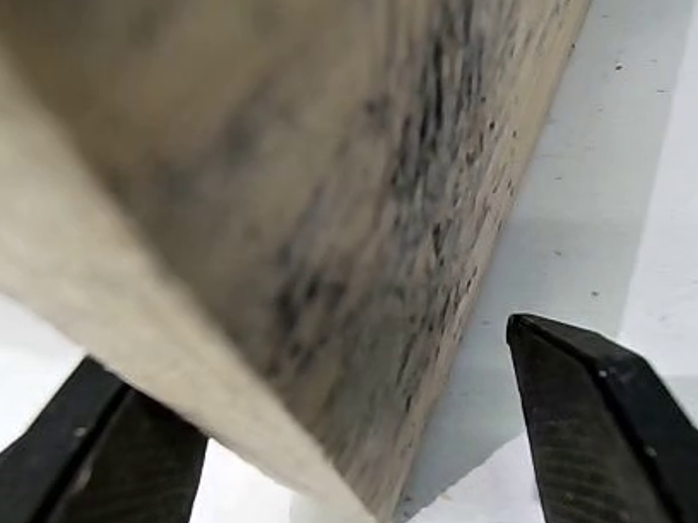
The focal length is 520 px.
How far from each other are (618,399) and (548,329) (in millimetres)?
22

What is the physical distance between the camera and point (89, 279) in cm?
4.6

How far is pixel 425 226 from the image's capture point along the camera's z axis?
81 millimetres

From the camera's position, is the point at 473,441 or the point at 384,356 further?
the point at 473,441

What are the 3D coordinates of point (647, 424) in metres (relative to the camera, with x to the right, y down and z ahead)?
(0.035, 0.019, 0.058)

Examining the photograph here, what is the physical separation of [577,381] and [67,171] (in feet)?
0.210

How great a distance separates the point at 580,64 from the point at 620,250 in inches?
3.03

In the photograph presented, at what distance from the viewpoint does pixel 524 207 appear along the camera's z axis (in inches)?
5.75

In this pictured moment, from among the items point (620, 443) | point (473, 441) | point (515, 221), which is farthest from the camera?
point (515, 221)

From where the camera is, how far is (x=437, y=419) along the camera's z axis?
116 mm

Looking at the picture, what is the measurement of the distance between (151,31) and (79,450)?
47 mm

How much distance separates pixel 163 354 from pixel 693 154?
15.1cm

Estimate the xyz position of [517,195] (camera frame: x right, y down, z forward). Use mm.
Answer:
(49, -19, 148)

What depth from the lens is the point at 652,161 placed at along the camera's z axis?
146 millimetres

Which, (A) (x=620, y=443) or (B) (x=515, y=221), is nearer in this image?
(A) (x=620, y=443)

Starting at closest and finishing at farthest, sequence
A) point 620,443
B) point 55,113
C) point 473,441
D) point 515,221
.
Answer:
1. point 55,113
2. point 620,443
3. point 473,441
4. point 515,221

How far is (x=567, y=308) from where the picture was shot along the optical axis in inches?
4.89

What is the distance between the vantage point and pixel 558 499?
7.4cm

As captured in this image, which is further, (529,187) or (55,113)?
(529,187)

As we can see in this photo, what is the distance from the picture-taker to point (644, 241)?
0.430 feet

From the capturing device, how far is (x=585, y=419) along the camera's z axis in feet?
0.217

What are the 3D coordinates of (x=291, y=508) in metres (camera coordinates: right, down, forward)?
(-0.013, 0.055, 0.112)
